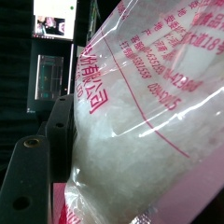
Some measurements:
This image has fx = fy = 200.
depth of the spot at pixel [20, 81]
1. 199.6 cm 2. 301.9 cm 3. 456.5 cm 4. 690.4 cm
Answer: 1
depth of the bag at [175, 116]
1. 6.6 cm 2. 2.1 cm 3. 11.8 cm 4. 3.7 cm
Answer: 1
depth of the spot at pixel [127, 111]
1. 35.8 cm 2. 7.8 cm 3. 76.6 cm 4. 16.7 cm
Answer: 2
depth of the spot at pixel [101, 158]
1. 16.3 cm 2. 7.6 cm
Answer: 2
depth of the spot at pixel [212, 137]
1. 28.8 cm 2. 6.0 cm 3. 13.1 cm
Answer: 2
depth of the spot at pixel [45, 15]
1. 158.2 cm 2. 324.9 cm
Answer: 1
